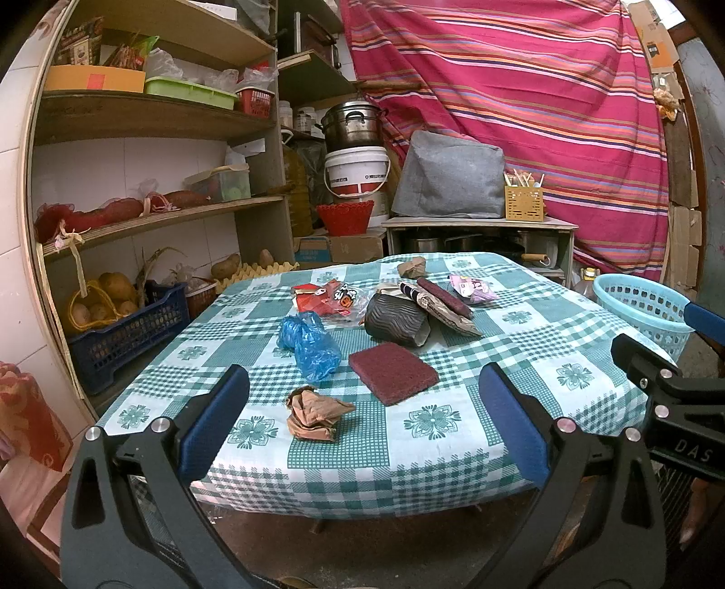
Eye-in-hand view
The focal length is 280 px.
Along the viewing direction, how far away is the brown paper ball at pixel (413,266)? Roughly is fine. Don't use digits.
Sixty-one centimetres
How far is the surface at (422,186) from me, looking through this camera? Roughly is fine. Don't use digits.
One hundred eighteen centimetres
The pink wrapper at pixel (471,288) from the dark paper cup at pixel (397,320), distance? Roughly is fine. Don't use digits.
Eighteen centimetres
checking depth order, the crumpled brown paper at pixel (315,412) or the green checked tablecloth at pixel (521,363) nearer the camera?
The crumpled brown paper
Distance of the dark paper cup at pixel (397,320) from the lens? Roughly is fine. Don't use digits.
Thirty-five centimetres
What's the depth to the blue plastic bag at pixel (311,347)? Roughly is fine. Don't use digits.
Thirty-three centimetres
